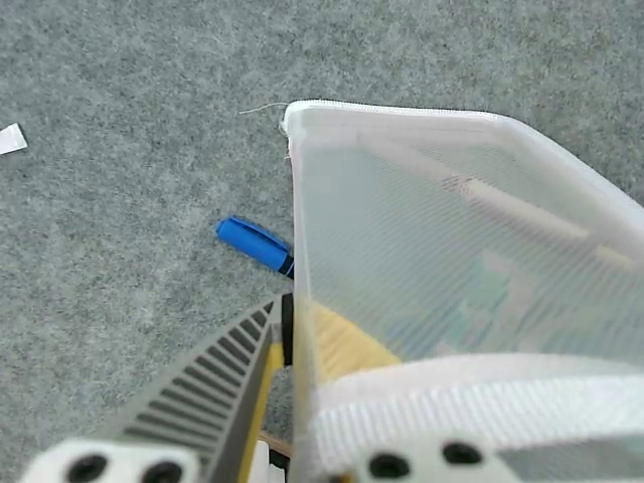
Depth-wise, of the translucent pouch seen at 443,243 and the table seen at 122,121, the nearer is the translucent pouch.
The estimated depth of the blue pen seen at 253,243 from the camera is twenty-three centimetres.
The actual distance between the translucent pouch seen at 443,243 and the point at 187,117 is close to fourteen centimetres.
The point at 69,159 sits twenty-three centimetres from the camera.
